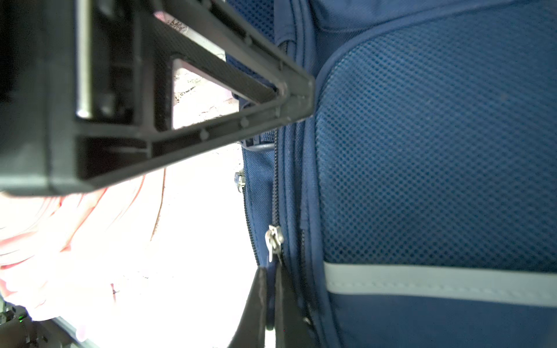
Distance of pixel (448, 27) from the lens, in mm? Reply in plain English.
Pixel (448, 27) sits about 77 millimetres away.

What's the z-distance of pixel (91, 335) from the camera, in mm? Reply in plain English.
Its depth is about 258 millimetres.

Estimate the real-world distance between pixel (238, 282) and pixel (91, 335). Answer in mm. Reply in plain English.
Around 248 millimetres.

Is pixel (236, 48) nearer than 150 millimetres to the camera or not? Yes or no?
Yes

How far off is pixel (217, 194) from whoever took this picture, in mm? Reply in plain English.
Approximately 192 millimetres.

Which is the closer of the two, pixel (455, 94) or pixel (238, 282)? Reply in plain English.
Pixel (455, 94) is nearer the lens.

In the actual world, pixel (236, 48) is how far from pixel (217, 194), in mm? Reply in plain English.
Somewhere around 141 millimetres.

